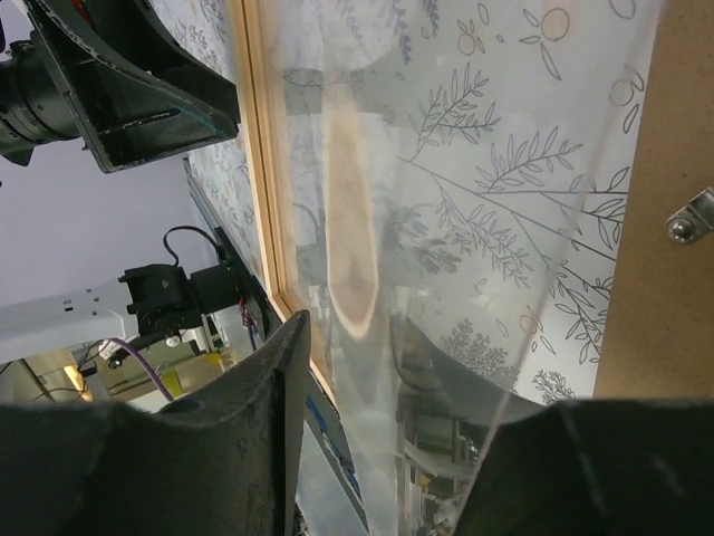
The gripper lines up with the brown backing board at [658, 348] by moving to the right.
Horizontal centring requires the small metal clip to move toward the left.
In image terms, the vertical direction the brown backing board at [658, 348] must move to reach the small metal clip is up.
